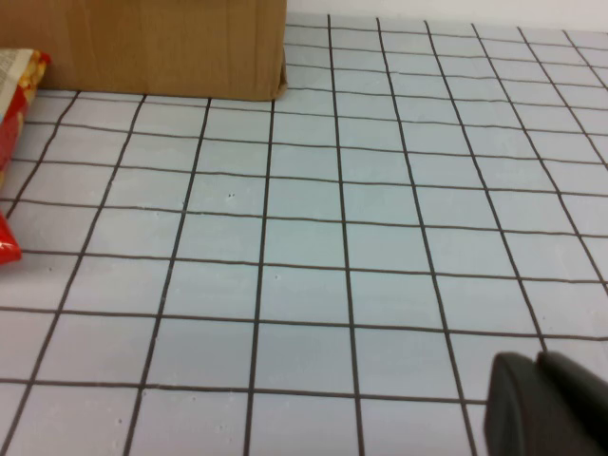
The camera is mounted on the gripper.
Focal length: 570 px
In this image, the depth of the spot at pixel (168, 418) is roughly 246mm.
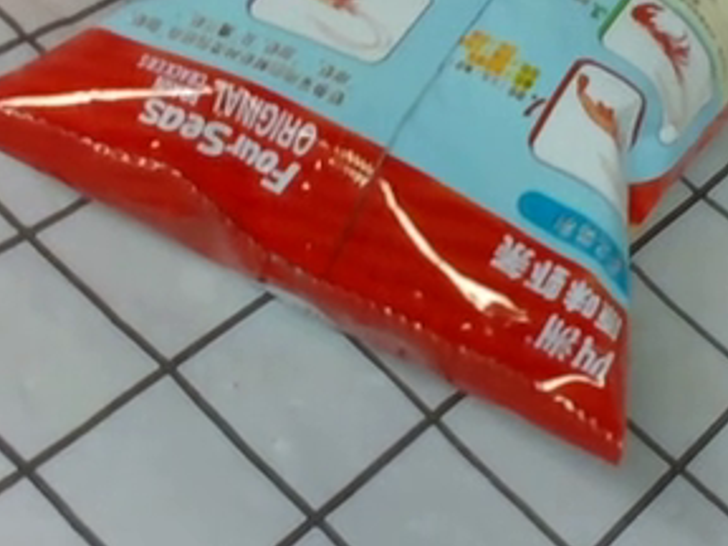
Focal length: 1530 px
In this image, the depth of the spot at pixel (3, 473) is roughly 322mm.
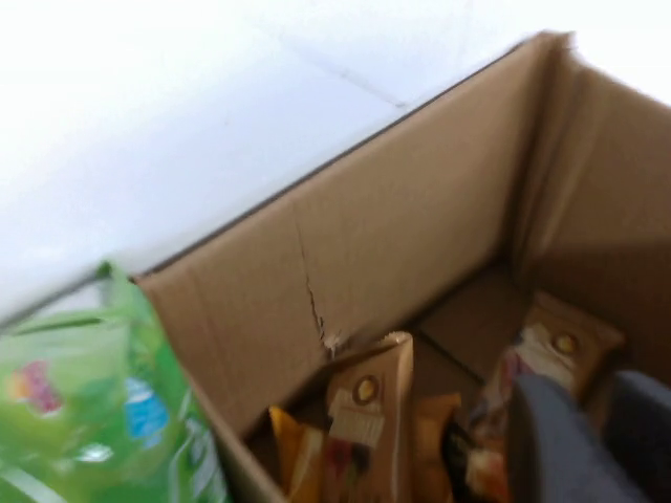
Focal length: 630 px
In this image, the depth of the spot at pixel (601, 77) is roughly 321mm.
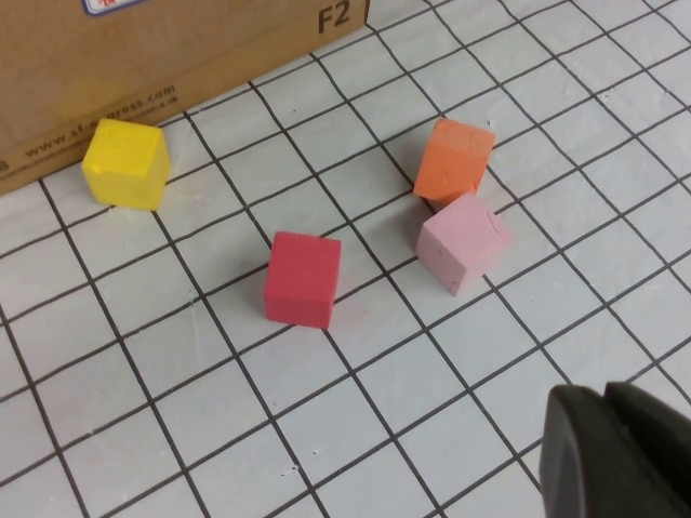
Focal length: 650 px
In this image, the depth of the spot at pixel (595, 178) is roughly 416mm.
